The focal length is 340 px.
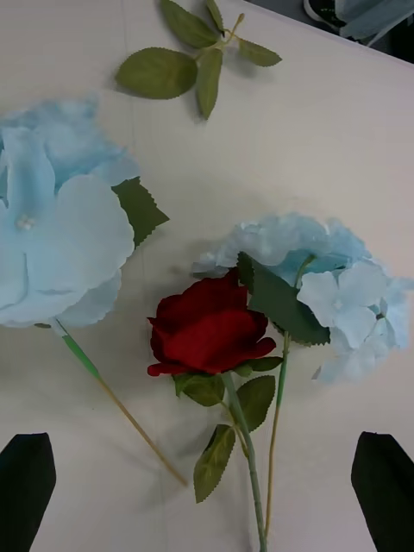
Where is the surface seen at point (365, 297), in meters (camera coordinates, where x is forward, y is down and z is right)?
(0.221, 0.014, 0.105)

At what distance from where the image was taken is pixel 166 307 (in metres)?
0.236

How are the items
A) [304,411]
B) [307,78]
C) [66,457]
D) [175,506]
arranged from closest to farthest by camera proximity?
[66,457] → [175,506] → [304,411] → [307,78]

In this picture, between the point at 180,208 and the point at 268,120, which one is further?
the point at 268,120

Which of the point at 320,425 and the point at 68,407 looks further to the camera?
the point at 320,425

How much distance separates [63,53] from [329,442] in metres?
0.414

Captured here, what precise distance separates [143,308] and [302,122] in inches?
10.03

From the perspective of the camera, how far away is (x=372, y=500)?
0.294 feet

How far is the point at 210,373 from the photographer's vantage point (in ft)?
0.807

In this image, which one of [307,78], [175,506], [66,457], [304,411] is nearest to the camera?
[66,457]

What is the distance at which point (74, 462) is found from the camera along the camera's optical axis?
231mm

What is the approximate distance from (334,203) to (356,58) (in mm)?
191

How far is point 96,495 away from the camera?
236 mm

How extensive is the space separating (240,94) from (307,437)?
335 millimetres

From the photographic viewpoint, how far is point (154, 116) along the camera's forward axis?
10.92 inches

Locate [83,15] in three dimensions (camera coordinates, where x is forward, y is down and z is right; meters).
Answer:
(0.257, -0.201, -0.094)

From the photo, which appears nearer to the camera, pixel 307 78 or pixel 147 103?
pixel 147 103

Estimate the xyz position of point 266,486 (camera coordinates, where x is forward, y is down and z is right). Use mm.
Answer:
(299, 188, 54)

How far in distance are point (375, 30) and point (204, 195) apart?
1541 mm

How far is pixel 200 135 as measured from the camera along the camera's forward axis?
0.295m

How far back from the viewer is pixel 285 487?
0.308 meters

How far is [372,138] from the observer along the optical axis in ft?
1.315

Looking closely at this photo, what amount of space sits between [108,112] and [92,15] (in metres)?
0.078
